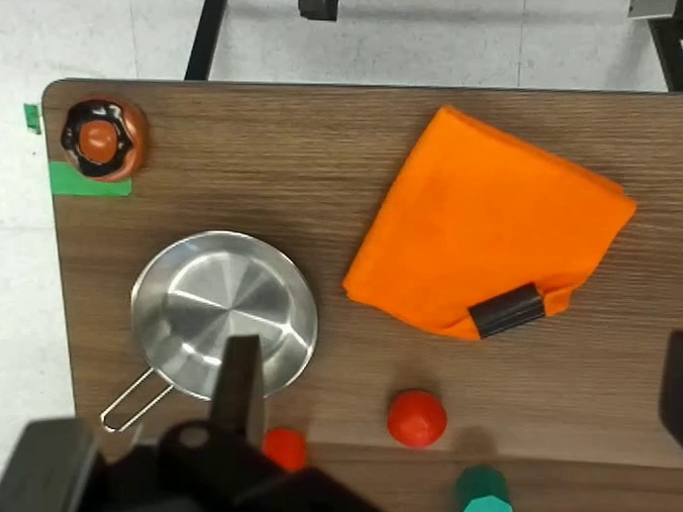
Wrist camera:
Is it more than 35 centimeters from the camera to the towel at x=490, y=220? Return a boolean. true
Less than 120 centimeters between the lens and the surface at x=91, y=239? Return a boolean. true
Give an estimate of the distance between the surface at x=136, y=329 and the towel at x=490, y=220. 27.6 centimeters
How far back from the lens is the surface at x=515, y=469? 61.5 centimeters
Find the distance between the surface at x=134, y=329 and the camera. 56.1 centimeters
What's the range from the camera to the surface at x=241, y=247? 54.8 centimeters
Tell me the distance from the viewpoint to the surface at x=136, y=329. 56.0 centimeters
